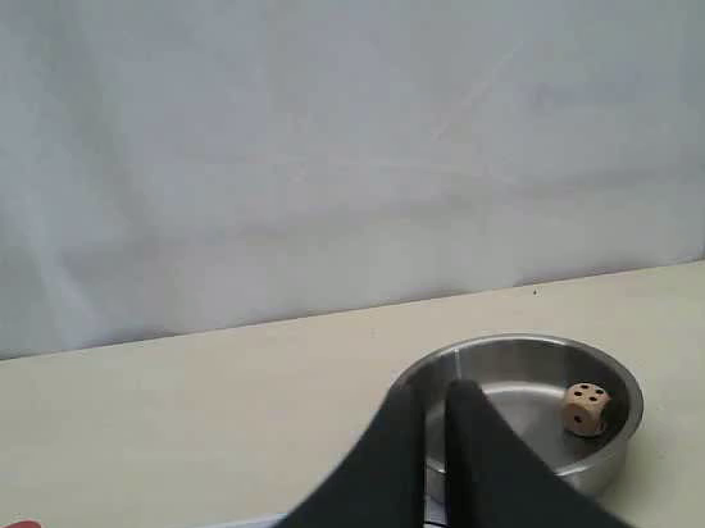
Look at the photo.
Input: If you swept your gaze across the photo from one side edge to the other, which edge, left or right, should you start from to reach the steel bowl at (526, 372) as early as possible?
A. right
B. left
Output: A. right
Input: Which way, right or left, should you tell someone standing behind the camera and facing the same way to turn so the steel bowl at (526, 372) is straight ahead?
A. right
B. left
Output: A. right
